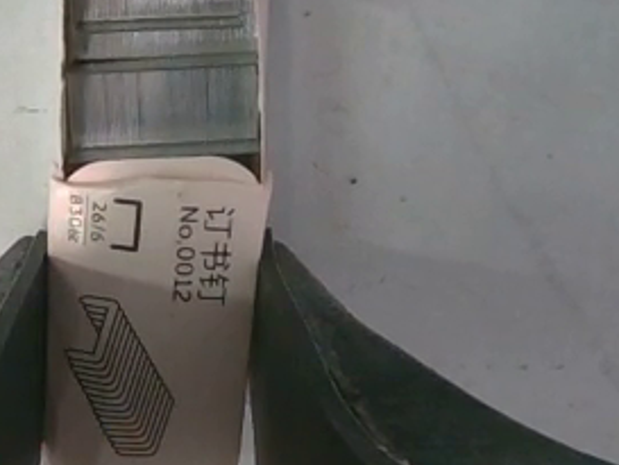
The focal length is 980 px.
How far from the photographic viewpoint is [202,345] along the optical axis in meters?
0.135

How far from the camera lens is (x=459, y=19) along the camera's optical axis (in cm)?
14.2

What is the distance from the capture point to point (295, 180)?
150 millimetres

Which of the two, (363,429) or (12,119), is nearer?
(363,429)

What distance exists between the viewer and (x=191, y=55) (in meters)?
0.125

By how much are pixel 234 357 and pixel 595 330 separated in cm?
6.5

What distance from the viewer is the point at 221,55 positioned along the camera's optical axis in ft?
0.415

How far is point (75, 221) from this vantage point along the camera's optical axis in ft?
0.414

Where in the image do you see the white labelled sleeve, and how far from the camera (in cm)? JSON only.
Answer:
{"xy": [157, 377], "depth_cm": 13.5}

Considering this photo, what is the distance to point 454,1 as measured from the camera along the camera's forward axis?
5.54 inches

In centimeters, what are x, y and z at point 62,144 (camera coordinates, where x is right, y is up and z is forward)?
(-3.2, 1.1, 12.4)

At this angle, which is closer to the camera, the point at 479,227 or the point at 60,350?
the point at 60,350

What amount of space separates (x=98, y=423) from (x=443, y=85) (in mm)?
69

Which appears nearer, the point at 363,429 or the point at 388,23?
the point at 363,429

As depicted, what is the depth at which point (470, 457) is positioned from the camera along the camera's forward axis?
0.233 ft

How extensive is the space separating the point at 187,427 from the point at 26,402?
0.112ft

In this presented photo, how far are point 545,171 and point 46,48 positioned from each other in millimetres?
77

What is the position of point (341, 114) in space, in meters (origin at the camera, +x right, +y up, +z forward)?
(0.004, 0.018, 0.146)
